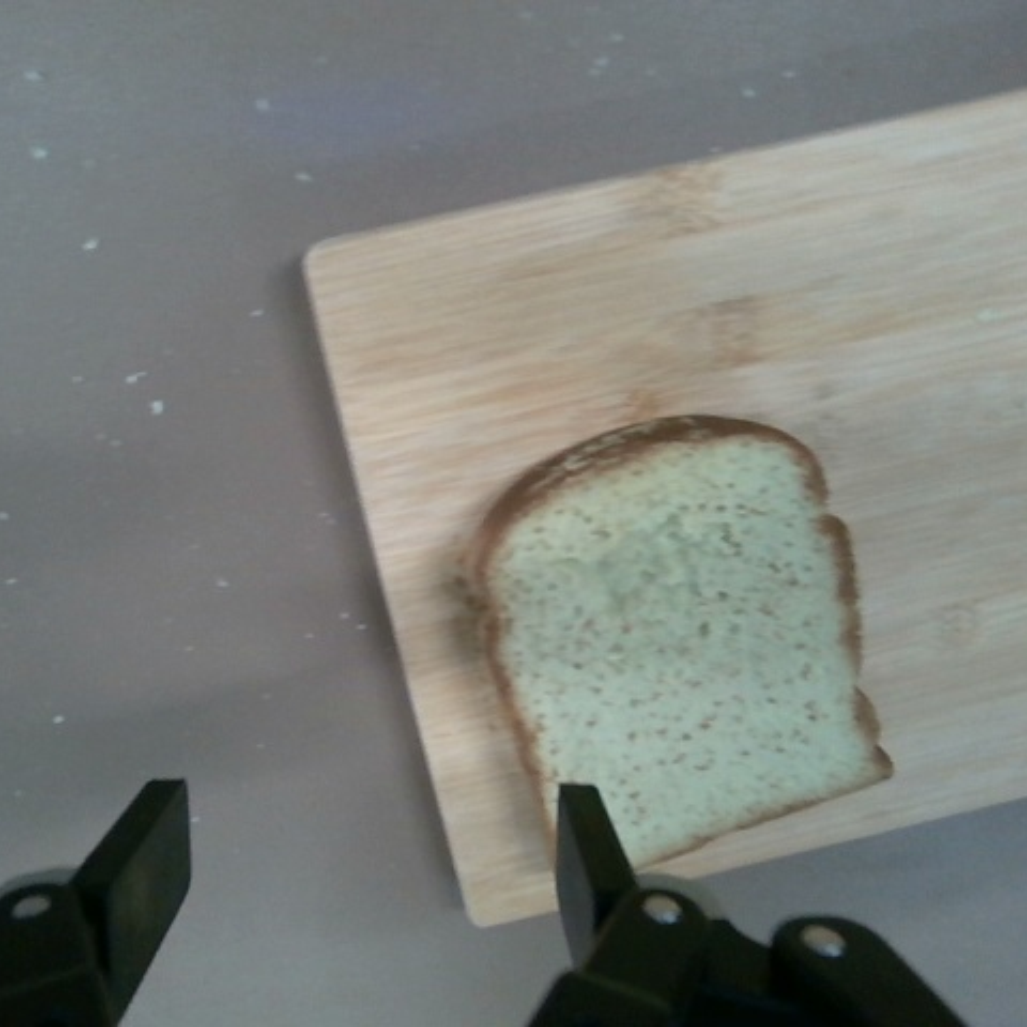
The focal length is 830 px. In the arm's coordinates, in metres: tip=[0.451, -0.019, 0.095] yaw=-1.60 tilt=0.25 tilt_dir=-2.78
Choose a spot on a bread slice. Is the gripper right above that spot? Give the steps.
Bread slice: pixel (664, 576)
Going straight down, the gripper lands at: (363, 602)
Gap right in the image ~ 0.085 m
Gap up in the image ~ 0.015 m
Image right, in the arm's axes = (cos(yaw), sin(yaw)) = (cos(-1.60), sin(-1.60)) = (-0.029, -1.000)
Image up, in the arm's axes = (-sin(yaw), cos(yaw)) = (1.000, -0.029)
Move = gap right * image right + gap up * image up = 0.085 * (-0.029, -1.000) + 0.015 * (1.000, -0.029) = (0.013, -0.085) m
Target = tip + move = (0.451, -0.019) + (0.013, -0.085) = (0.464, -0.104) m
Length of the move = sqrt(0.013**2 + (-0.085)**2) = 0.086 m
Lined up (within 0.02 m)? 0.086 >= 0.02, so no
